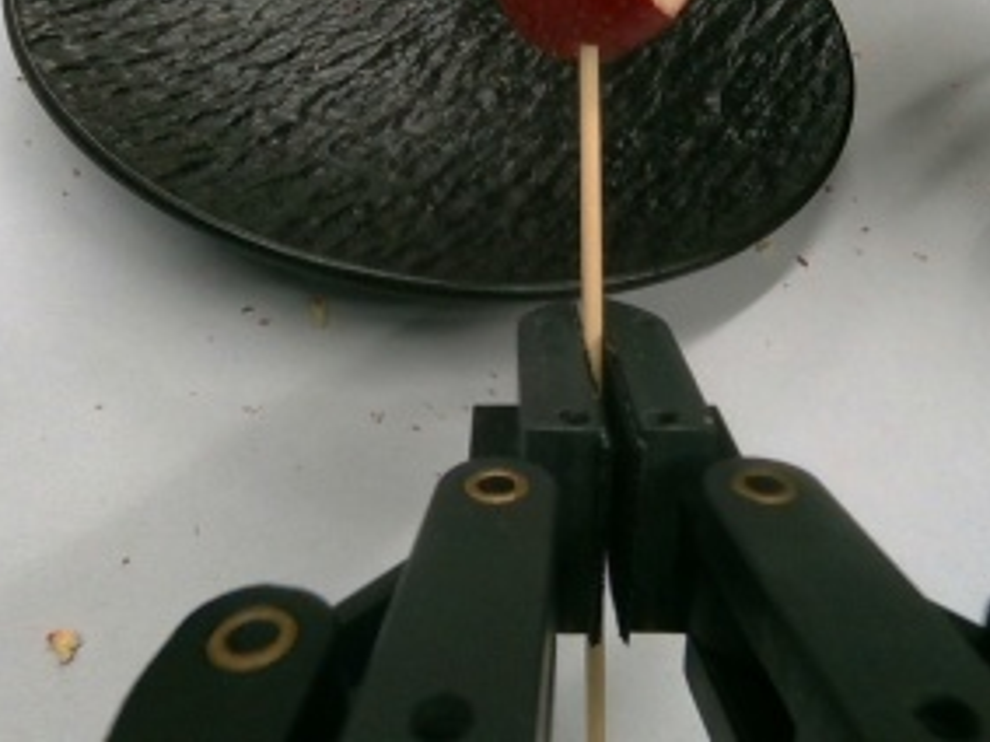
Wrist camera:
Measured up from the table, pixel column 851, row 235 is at 0.0cm.
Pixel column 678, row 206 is 1.7cm above the table.
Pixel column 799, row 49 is 1.9cm above the table.
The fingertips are 3.7cm off the table.
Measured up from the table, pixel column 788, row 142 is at 1.9cm.
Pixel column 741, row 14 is 1.6cm above the table.
